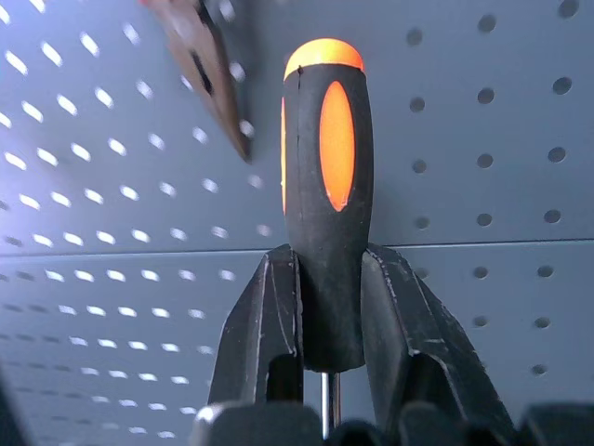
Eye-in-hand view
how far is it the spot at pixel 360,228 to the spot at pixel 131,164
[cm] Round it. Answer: 13cm.
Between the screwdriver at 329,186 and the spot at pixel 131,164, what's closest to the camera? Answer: The screwdriver at 329,186.
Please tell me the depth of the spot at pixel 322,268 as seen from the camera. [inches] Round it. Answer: 3in.
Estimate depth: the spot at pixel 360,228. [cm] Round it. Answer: 9cm.
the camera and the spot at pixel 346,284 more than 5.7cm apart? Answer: Yes.
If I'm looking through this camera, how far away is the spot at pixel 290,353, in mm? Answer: 62mm.
